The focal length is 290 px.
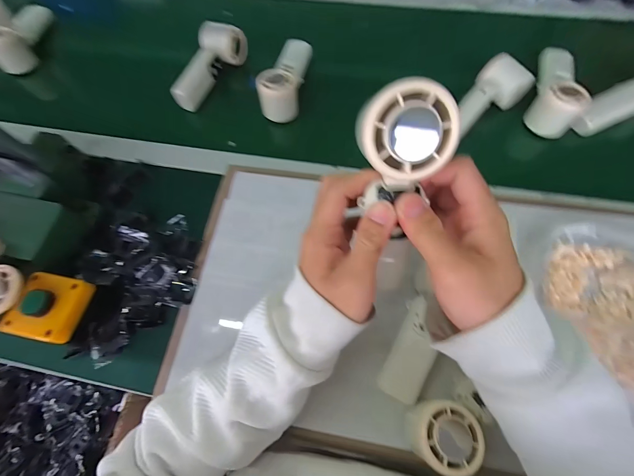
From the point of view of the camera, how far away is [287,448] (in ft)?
1.016

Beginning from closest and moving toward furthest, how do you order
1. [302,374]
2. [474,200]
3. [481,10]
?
[474,200]
[302,374]
[481,10]

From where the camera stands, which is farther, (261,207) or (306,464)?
(261,207)

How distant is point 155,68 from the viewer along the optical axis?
747 mm

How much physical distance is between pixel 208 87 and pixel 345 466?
56.5 centimetres

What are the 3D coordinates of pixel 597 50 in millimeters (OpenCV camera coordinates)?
(594, -397, 624)

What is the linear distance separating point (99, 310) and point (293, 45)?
0.496m

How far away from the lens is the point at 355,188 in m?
0.212

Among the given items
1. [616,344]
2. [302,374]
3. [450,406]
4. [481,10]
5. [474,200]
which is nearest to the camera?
[474,200]

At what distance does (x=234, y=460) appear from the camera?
24.1 cm

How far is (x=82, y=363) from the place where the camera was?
13.83 inches

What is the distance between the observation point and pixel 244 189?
16.74 inches

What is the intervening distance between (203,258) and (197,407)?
19.0cm

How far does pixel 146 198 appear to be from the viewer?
41.7cm

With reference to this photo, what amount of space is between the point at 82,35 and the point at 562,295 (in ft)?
3.219

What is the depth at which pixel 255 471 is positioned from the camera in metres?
0.267

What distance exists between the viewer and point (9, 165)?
37.1 cm

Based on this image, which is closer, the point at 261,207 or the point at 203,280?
the point at 203,280

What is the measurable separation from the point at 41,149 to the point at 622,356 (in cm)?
71.5

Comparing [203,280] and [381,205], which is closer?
[381,205]

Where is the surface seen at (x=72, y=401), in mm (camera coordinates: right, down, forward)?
(-390, 260, 470)

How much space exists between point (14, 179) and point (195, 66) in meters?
0.296

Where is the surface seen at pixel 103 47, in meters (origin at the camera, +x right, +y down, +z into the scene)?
(-0.486, -0.434, 0.670)
